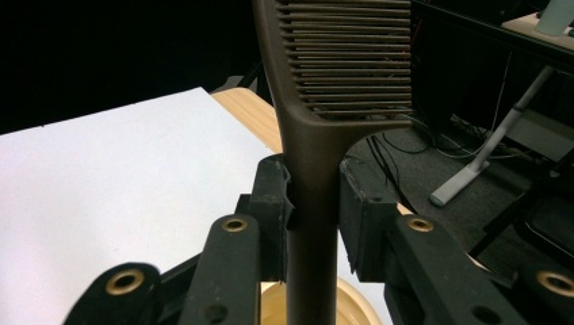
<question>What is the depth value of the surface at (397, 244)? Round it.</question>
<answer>Around 7 cm.</answer>
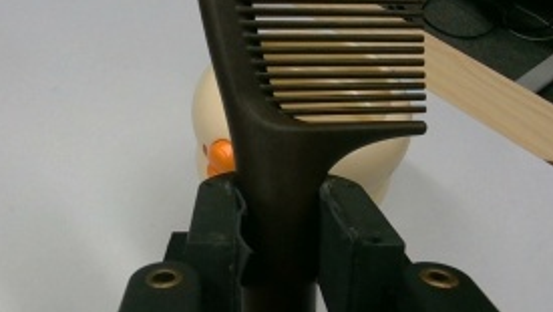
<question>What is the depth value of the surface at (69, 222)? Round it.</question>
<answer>Around 25 cm.</answer>
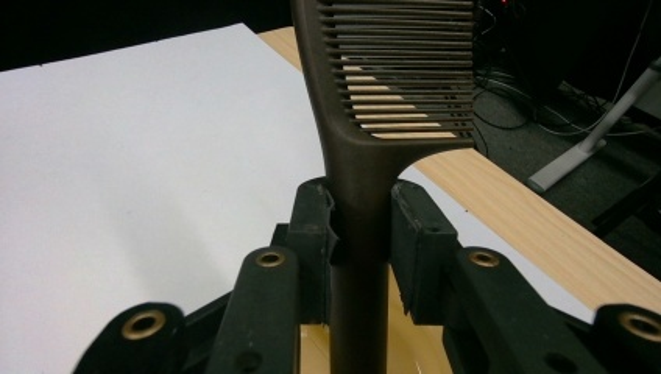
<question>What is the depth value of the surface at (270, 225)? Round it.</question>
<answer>Around 26 cm.</answer>
